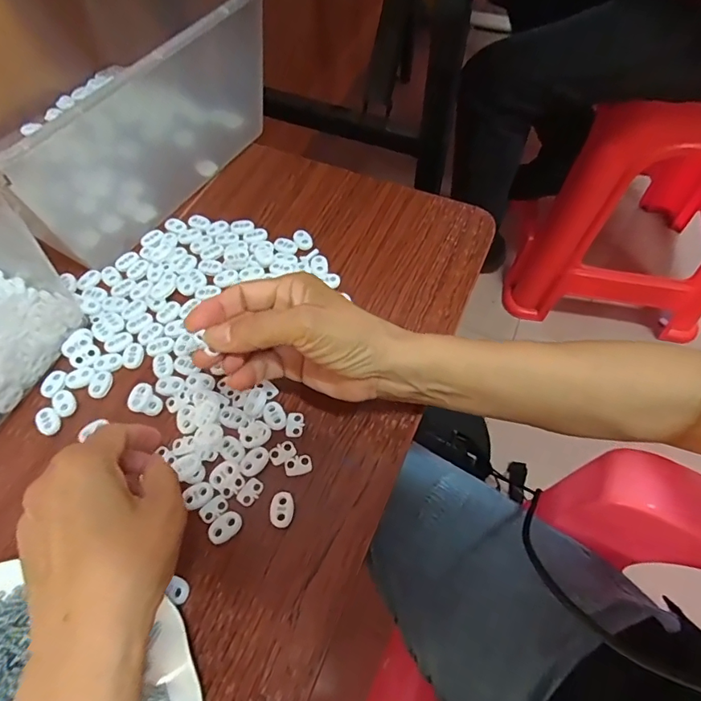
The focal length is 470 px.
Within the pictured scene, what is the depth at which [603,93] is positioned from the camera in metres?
0.68

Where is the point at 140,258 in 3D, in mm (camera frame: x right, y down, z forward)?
(-192, -84, 430)

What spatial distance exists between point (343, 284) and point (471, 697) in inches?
14.24

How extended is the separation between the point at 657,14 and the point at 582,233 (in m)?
0.35

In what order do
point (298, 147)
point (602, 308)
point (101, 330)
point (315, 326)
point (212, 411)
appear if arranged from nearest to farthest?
1. point (315, 326)
2. point (212, 411)
3. point (101, 330)
4. point (298, 147)
5. point (602, 308)

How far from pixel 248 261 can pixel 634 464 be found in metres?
0.36

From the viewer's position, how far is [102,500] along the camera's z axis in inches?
8.91

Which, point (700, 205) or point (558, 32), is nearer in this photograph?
point (558, 32)

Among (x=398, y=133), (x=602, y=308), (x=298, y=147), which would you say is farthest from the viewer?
(x=602, y=308)

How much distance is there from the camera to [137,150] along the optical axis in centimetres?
50.4

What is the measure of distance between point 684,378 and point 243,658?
33.0 cm

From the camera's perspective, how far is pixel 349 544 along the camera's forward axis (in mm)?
312

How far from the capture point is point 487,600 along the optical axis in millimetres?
401

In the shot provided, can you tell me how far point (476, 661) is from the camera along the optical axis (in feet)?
1.28

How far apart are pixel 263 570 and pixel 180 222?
12.61 inches

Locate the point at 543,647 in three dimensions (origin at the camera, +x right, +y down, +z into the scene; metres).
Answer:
(0.155, 0.239, 0.380)

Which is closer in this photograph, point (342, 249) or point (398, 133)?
point (342, 249)

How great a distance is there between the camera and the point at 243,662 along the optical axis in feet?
0.93

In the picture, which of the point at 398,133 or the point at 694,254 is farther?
the point at 694,254

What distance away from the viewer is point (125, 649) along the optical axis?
0.19 m

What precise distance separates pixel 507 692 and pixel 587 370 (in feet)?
0.89

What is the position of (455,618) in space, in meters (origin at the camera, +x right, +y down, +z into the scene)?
(0.090, 0.230, 0.405)

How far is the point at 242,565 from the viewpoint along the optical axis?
30.3 centimetres
